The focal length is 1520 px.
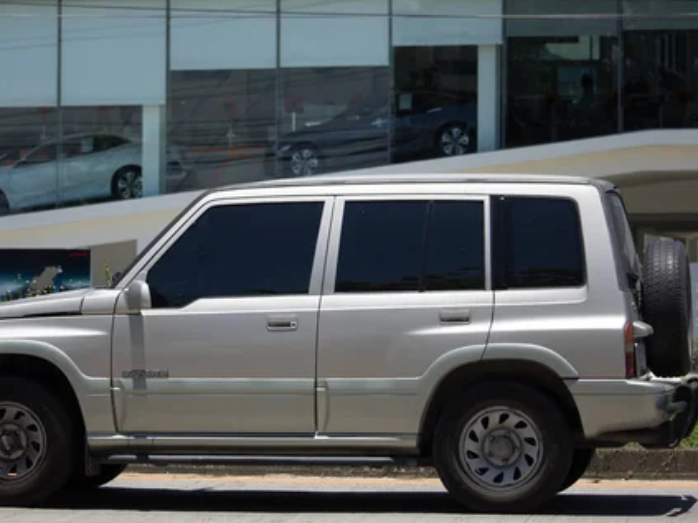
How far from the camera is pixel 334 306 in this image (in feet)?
30.9

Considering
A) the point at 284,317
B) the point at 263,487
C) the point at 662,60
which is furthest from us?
the point at 662,60

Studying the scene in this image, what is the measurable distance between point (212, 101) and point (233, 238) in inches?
832

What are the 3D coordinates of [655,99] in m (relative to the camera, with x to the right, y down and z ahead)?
(6.02, -3.17, 30.18)

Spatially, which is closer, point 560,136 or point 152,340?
point 152,340

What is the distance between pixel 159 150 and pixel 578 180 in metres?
21.9

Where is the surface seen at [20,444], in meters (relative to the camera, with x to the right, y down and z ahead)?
(-2.12, 1.18, 9.77)

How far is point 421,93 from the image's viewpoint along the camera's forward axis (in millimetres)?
30309

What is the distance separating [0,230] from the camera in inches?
1216

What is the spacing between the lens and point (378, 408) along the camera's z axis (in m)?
9.33

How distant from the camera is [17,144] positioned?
30.9 m

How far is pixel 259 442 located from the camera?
9.44 meters

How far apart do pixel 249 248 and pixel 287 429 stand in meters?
1.18

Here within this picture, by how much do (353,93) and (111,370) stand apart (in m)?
20.9

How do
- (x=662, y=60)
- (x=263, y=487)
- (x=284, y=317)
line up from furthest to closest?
(x=662, y=60) → (x=263, y=487) → (x=284, y=317)

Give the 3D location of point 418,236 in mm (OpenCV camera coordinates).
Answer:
(432, -154, 9546)

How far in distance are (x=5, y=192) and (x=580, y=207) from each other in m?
23.3

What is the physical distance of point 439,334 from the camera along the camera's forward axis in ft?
30.5

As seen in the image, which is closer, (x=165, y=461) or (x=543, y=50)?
(x=165, y=461)

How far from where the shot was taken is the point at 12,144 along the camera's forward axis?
3089 centimetres

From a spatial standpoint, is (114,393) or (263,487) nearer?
(114,393)

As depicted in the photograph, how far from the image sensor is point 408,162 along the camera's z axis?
30113mm

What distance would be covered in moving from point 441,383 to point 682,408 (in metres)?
1.49
